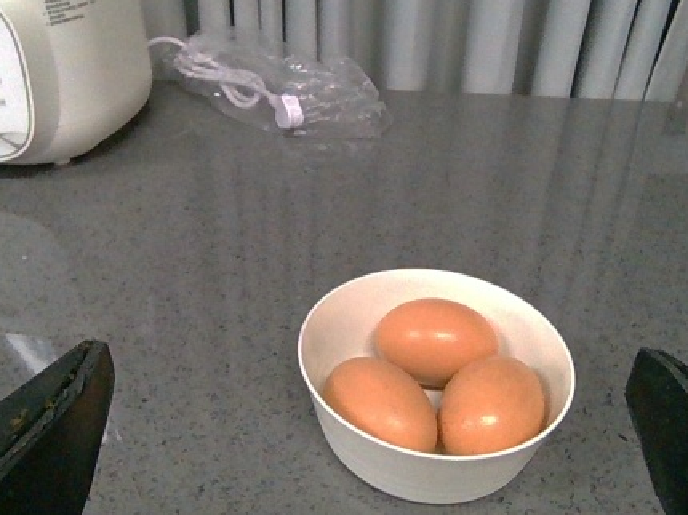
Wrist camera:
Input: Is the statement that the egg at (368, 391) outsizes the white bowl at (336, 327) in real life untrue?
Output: yes
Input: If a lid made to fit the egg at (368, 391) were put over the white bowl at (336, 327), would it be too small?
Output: yes
